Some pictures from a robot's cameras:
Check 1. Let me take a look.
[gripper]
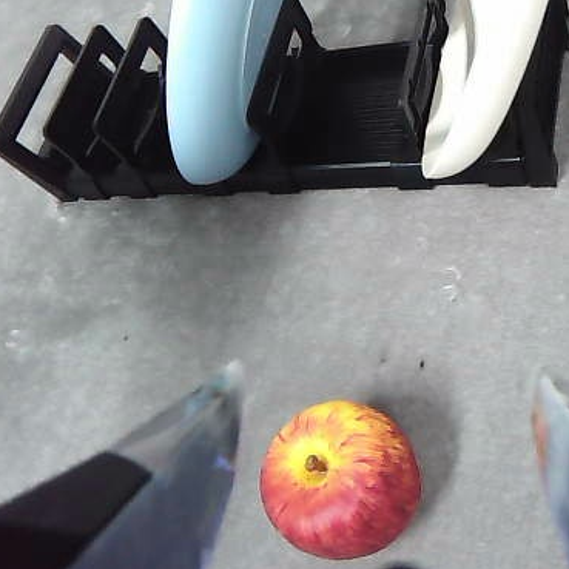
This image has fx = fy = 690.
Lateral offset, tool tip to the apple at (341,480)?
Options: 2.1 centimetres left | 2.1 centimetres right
2.1 centimetres left
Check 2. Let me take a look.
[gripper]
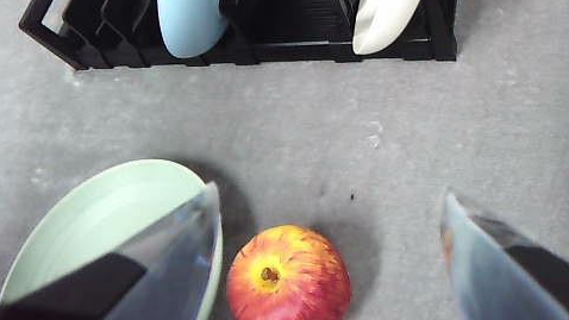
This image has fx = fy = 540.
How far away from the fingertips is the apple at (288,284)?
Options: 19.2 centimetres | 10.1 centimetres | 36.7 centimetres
19.2 centimetres
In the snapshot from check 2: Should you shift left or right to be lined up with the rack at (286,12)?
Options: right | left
left
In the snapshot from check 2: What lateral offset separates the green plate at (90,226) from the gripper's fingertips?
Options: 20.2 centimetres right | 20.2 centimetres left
20.2 centimetres left
